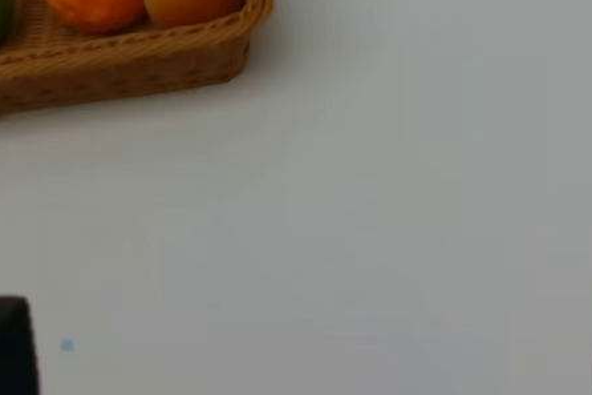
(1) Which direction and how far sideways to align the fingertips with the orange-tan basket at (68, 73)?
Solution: left: 14.1 cm
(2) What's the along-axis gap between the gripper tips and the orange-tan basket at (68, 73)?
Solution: approximately 37.3 cm
